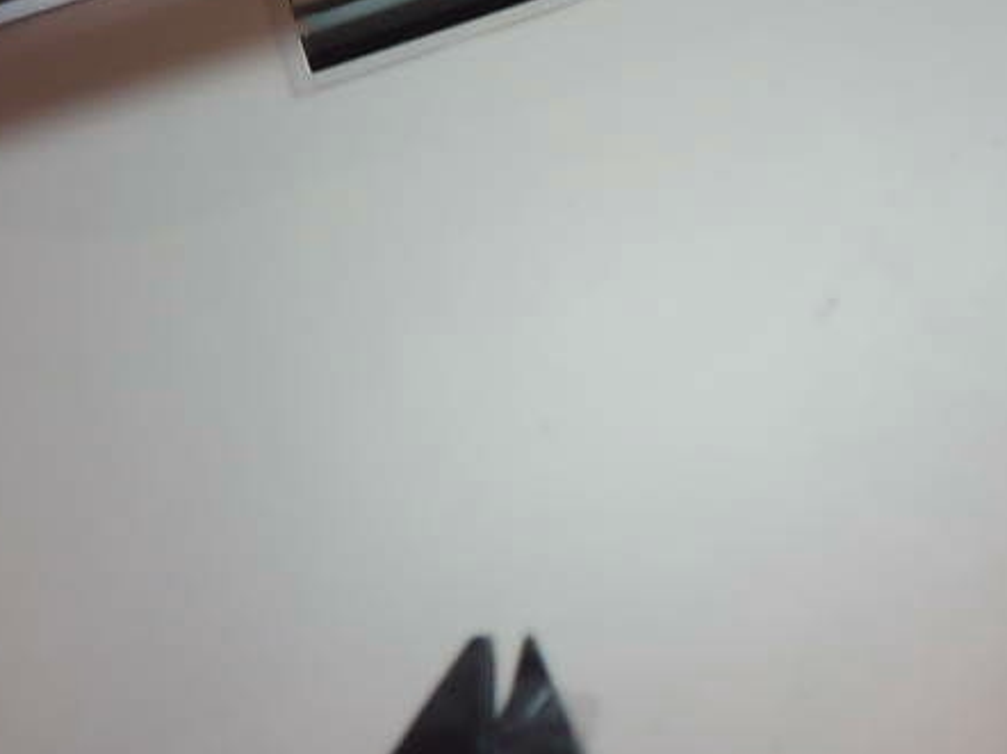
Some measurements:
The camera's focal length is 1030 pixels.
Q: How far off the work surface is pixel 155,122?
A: 0.0 in.
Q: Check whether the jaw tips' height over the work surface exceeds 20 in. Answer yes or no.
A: No.
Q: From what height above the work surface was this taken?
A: 15.5 in.
